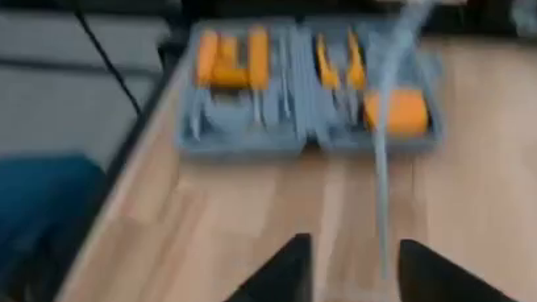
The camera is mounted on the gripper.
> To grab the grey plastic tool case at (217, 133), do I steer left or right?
Left.
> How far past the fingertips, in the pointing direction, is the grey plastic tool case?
Approx. 28.6cm.
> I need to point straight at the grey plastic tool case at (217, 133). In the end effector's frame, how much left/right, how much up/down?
Left 10.3cm, then down 4.1cm.
